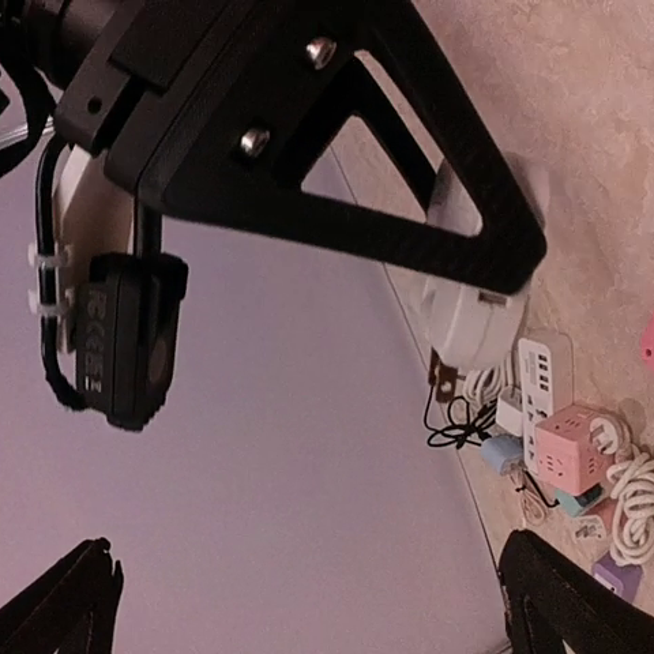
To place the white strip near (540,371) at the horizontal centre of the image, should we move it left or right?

left

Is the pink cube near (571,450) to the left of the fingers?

No.

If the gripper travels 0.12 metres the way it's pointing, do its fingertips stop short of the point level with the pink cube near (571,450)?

Yes.

